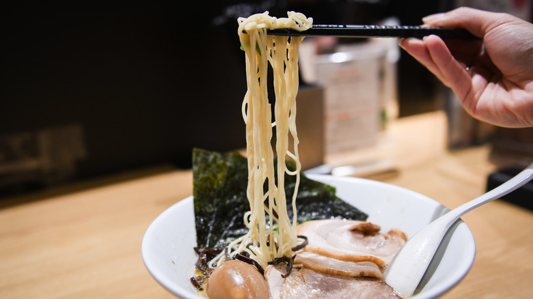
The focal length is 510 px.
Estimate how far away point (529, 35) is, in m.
0.35
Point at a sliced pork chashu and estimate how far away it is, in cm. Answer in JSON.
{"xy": [350, 241], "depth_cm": 34.7}
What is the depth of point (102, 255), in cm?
41.3
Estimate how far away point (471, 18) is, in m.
0.38
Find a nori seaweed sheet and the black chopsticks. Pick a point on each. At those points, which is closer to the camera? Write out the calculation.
Nori seaweed sheet: pixel (234, 200), depth ≈ 37.9 cm
Black chopsticks: pixel (376, 31), depth ≈ 33.0 cm
Comparison: 33.0 < 37.9
Answer: black chopsticks
